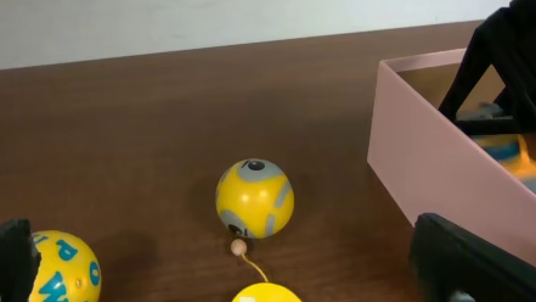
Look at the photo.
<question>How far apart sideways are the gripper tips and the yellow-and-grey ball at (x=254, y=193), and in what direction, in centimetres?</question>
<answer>1.8 cm right</answer>
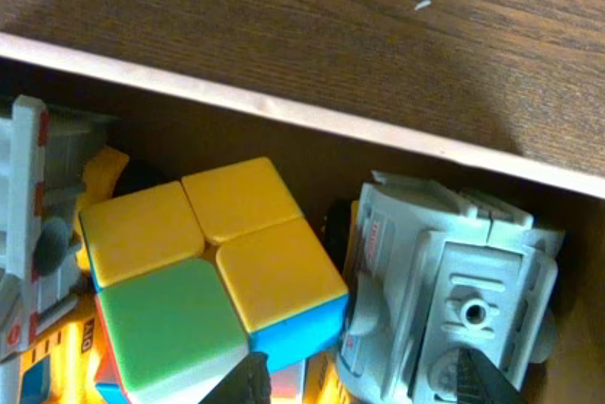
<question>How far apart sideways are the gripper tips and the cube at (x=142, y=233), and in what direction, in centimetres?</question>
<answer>5.6 cm left</answer>
